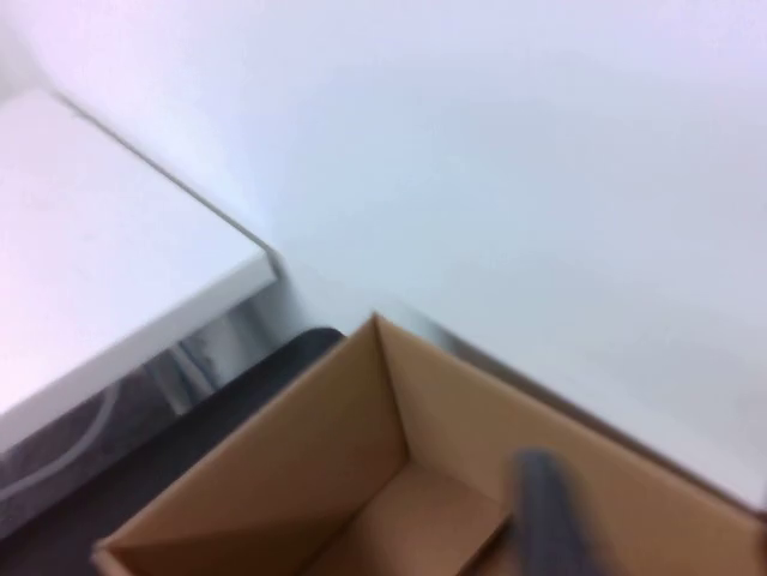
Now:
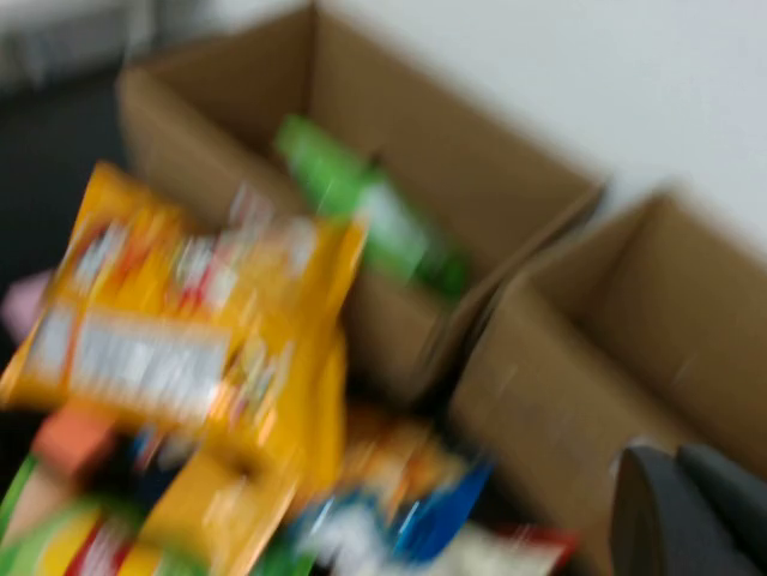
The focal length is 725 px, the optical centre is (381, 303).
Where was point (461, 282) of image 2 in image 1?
out of view
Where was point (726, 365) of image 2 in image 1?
out of view
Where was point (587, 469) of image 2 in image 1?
out of view
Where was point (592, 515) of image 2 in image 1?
out of view
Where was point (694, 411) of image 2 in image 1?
out of view
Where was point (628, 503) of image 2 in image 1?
on the gripper
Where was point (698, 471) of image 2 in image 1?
on the gripper
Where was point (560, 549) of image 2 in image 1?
out of view
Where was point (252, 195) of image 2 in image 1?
out of view
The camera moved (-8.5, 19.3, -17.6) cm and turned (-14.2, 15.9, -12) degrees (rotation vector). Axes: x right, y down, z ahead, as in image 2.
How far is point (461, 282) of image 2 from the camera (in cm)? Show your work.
In image 1: out of view, so can't triangulate
Depth by eye ≈ 61.5 cm
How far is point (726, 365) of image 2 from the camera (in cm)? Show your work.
In image 1: out of view, so can't triangulate
Depth by eye ≈ 52.7 cm
